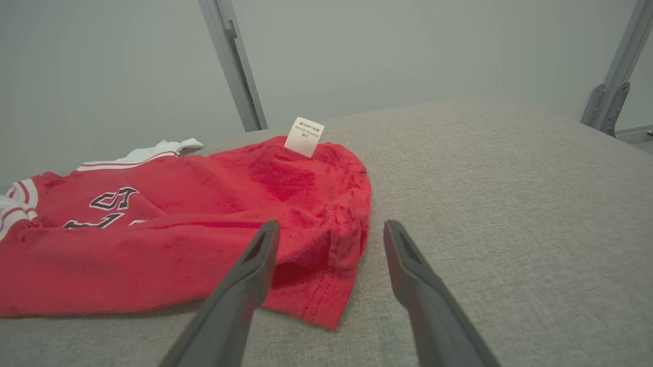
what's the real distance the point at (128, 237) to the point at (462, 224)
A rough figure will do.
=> 8 inches
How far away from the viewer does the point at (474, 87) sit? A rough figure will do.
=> 28 inches
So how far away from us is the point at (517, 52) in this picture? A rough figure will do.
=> 26 inches
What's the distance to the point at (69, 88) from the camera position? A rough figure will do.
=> 25 inches
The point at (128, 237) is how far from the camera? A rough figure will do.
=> 6 inches
